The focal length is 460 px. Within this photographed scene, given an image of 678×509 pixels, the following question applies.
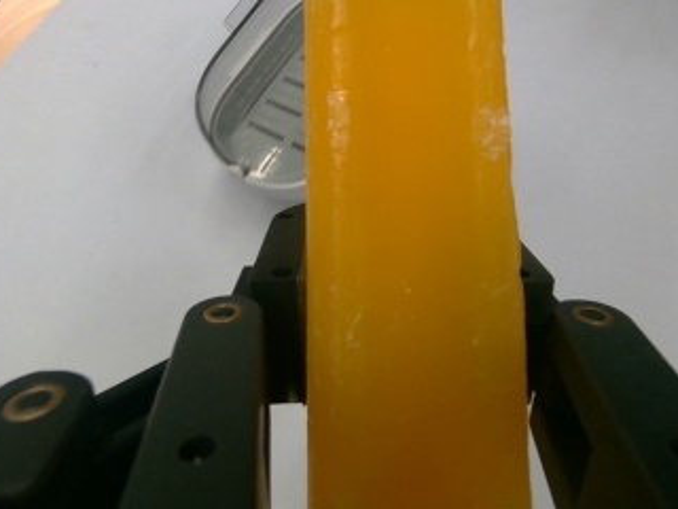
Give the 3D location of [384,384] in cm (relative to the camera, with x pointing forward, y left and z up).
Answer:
(7.0, -0.7, -2.0)

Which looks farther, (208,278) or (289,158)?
(208,278)

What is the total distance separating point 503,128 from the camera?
0.244 ft

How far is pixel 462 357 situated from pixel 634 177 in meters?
0.247

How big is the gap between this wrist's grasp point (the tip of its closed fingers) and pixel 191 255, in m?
0.186

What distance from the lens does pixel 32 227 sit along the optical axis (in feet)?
0.921

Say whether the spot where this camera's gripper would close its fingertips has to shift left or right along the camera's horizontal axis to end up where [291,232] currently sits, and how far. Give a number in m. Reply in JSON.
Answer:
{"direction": "left", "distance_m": 0.018}

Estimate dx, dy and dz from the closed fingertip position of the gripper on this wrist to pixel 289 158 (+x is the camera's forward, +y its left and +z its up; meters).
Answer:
(0.121, 0.032, 0.043)

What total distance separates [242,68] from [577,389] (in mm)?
211

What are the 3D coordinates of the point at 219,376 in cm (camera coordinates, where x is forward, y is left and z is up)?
(6.3, 1.6, -1.7)

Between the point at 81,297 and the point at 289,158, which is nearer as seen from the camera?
the point at 289,158

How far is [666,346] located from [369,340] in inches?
9.33

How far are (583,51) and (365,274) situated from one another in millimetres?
284

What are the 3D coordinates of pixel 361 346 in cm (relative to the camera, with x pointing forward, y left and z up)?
(7.1, -0.3, -1.4)

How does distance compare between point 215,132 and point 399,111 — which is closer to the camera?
point 399,111

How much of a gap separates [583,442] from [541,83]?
0.852 ft

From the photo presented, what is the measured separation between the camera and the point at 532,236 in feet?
0.833

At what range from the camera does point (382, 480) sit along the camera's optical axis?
6.9 cm

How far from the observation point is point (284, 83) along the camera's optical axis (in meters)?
0.239

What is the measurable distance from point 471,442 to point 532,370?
0.020 m

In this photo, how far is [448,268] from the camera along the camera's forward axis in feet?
0.236

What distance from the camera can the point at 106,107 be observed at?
11.72 inches

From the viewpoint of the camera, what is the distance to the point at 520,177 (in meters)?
0.262

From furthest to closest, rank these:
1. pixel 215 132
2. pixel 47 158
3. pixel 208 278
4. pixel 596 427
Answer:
1. pixel 47 158
2. pixel 208 278
3. pixel 215 132
4. pixel 596 427

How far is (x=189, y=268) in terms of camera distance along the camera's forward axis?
0.876 feet

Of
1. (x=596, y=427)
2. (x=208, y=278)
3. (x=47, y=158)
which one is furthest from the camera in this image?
(x=47, y=158)

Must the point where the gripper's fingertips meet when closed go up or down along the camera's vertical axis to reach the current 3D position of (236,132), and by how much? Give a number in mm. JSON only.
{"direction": "up", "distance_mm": 56}
